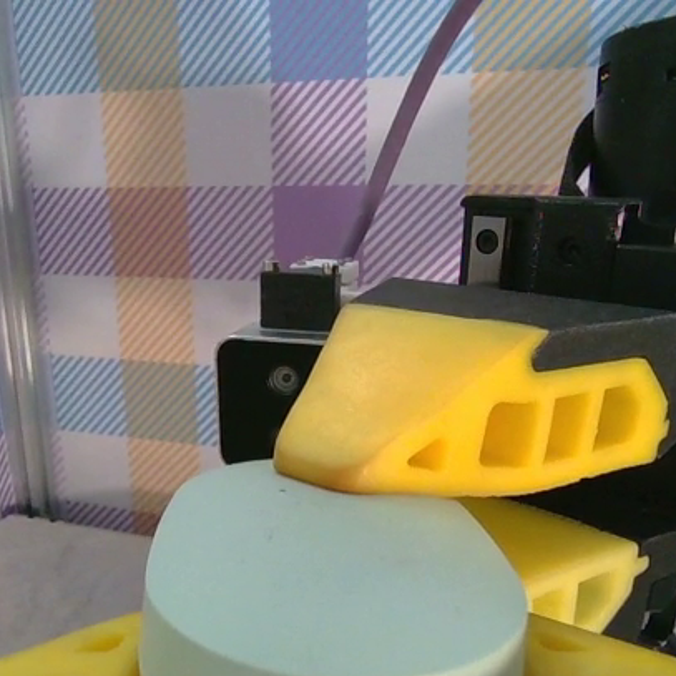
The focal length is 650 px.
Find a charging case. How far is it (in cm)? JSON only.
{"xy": [334, 635], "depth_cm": 6.2}
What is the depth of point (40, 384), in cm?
72.5
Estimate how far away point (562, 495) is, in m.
0.133
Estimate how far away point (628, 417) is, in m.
0.106
